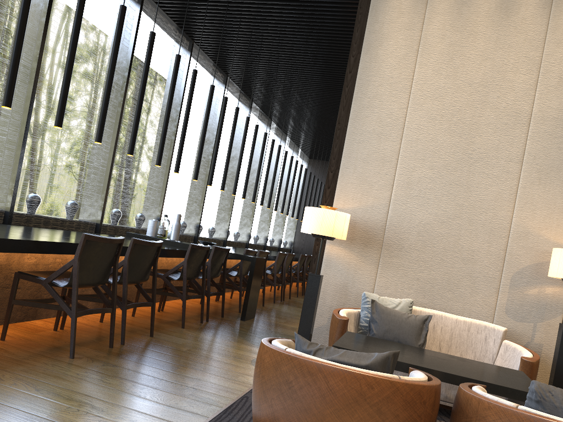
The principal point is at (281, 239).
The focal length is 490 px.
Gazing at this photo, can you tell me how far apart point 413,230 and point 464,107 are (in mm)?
1089

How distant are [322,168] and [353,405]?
49.5 feet

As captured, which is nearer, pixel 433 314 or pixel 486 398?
pixel 486 398

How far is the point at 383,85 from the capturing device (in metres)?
4.19

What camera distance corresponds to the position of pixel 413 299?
13.2 ft

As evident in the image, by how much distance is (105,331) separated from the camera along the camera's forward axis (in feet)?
13.3

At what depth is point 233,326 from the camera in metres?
5.31

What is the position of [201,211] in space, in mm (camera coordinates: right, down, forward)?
(-1539, -550, 9366)

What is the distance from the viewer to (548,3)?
387cm

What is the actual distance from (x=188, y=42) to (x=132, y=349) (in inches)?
232

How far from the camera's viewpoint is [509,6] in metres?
3.95

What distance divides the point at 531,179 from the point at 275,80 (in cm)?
619

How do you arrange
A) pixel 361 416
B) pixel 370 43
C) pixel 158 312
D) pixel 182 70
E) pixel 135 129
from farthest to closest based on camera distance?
pixel 182 70 > pixel 158 312 > pixel 135 129 > pixel 370 43 > pixel 361 416

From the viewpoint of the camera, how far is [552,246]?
3.78 meters

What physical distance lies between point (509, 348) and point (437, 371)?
143 centimetres

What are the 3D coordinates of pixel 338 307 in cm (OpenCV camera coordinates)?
(49, 59, 419)

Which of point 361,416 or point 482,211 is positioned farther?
point 482,211

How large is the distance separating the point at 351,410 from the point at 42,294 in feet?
10.4

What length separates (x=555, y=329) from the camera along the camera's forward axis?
3.74m

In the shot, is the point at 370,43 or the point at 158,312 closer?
the point at 370,43

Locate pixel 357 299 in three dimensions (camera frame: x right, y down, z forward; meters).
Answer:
(0.65, 0.51, 4.15)

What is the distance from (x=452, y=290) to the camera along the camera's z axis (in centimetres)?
395

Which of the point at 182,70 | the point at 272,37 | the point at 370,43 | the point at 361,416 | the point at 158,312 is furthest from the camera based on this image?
the point at 182,70
